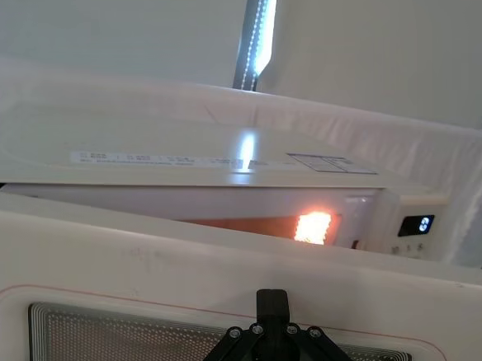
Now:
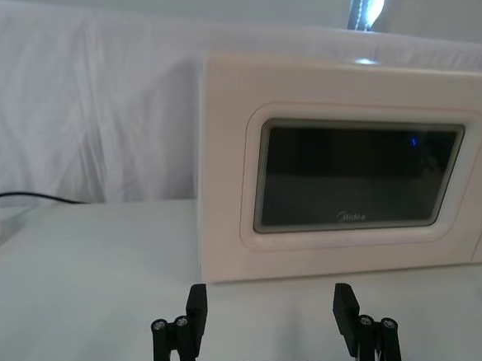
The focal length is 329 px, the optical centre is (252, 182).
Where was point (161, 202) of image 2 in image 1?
out of view
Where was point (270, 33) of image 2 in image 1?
[130, 88]
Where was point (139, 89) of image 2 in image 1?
out of view
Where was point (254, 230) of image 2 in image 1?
out of view
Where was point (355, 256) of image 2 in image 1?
out of view
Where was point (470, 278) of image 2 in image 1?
out of view
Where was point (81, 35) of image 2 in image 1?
out of view
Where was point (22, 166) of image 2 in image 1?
out of view
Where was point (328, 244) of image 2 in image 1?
out of view
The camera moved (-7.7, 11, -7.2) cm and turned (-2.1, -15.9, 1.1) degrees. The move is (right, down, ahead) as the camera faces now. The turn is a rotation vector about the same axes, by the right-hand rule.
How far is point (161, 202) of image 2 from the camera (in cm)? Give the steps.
Match in image 1: out of view, so can't triangulate
Estimated depth ≈ 57.2 cm
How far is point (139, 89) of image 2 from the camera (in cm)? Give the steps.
Match in image 1: out of view, so can't triangulate
Estimated depth ≈ 55.7 cm
